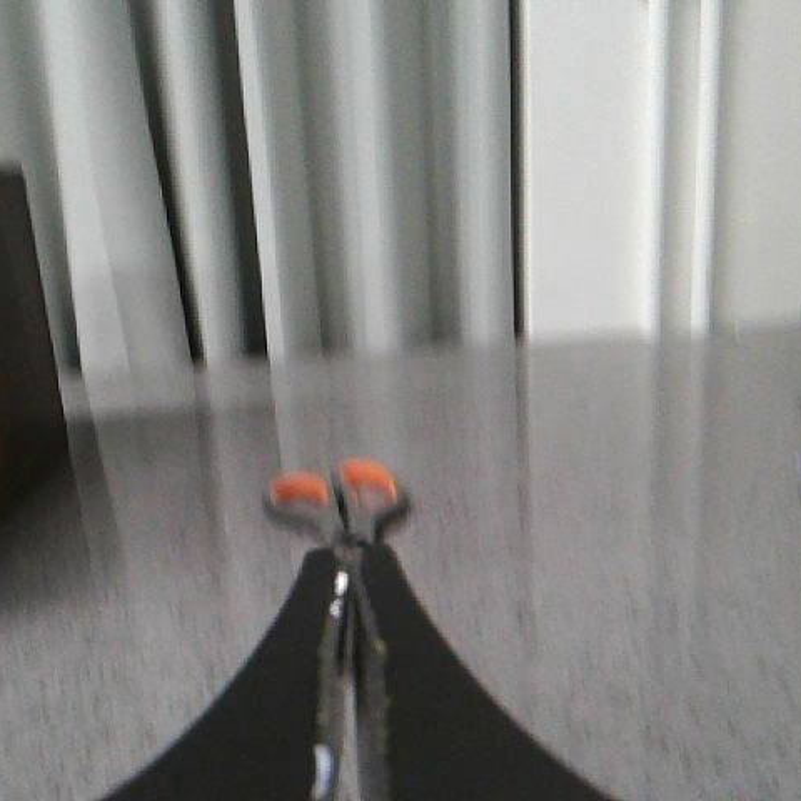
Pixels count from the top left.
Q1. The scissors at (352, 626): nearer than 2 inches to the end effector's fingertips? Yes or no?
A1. Yes

